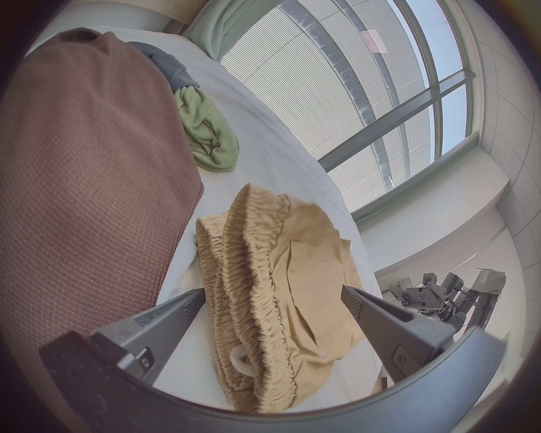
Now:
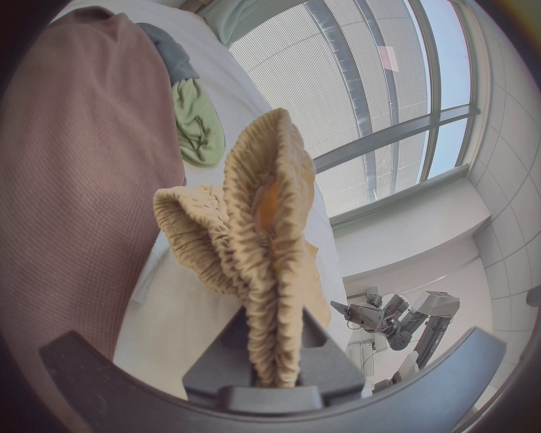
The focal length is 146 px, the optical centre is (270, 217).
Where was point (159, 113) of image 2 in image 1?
[164, 118]
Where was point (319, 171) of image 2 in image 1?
[331, 168]
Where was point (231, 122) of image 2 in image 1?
[238, 128]
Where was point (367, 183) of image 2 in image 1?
[381, 172]
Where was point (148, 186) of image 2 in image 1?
[160, 191]
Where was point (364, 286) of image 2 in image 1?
[396, 278]
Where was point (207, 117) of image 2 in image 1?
[215, 120]
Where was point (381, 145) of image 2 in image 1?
[388, 129]
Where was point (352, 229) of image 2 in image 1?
[374, 222]
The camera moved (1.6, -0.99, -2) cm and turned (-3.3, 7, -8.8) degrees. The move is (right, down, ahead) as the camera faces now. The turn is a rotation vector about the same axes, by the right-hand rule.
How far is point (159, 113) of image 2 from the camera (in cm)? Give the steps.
In image 1: (164, 118)
Lens distortion: too large to triangulate
Depth ≈ 10.5 cm
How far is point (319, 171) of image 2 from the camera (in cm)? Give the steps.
In image 1: (331, 168)
Lens distortion: small
Corrected for the turn = (331, 168) rotated by (3.3, -7, 8.8) degrees = (319, 169)
Disparity in y = 169 - 171 = -2 px, too small to triangulate
Depth ≈ 145.6 cm
